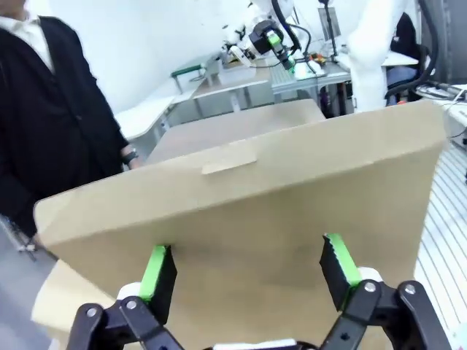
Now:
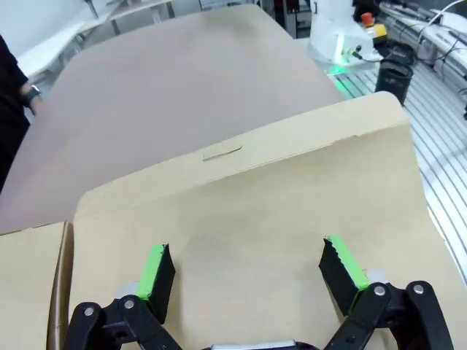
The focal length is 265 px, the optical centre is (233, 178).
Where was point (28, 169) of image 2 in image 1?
hidden
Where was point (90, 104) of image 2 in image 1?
hidden
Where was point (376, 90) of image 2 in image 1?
hidden
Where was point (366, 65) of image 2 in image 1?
hidden
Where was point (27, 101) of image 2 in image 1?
[126, 160]
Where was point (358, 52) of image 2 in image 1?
hidden
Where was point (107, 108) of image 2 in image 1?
hidden
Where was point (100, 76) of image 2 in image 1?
[192, 150]
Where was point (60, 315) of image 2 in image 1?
hidden
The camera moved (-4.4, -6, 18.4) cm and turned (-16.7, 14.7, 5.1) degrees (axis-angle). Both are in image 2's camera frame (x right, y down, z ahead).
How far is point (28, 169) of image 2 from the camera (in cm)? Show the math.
Same point in image 1: hidden, so can't triangulate
Depth by eye ≈ 35.3 cm
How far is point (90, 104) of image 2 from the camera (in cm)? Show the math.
Same point in image 1: hidden, so can't triangulate
Depth by eye ≈ 43.2 cm
